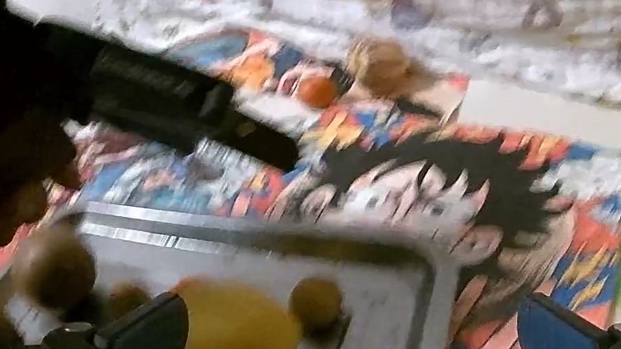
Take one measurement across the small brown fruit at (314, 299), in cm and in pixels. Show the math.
Actual size ≈ 2.9 cm
Edge pixels: (303, 279), (331, 327)
Size in pixels = sqrt((331 - 303)^2 + (327 - 279)^2) = 56 px
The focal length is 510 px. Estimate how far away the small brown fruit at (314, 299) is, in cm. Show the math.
Distance = focal length * actual size / size in pixels = 510 * 2.9 / 56 = 26.4 cm
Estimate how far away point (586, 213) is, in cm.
29.3
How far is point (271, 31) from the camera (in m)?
0.563
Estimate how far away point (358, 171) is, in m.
0.374
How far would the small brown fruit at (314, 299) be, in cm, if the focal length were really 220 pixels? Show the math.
Distance = focal length * actual size / size in pixels = 220 * 2.9 / 56 = 11.4 cm
